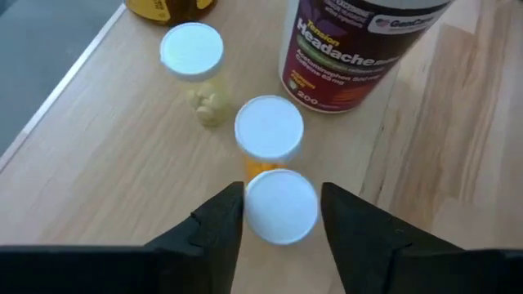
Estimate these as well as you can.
From where this photo was taken, how far away is the orange vial at column 270, row 121? A rough figure will do.
~10 cm
How far above or below the gripper's pointing line is the orange vial at column 270, row 121 in the wrist camera image? A rough figure will do.
3 cm up
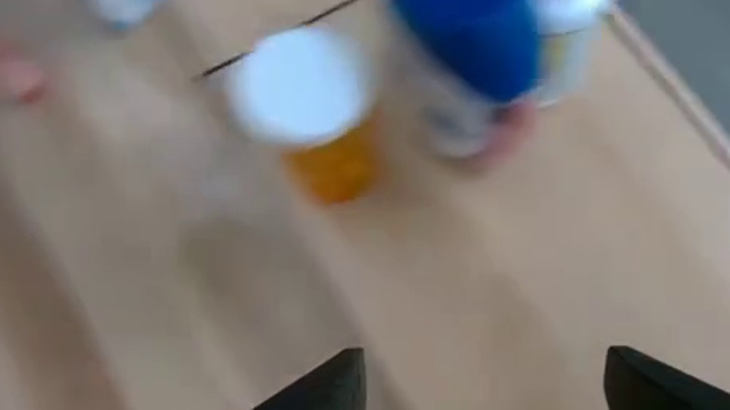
From where this photo was taken, how far away is the white cap at column 299, row 79? A rough figure will do.
~18 cm
How far above or below the gripper's pointing line is the blue-capped bottle at column 468, row 28 in the wrist camera image? A rough figure will do.
7 cm up
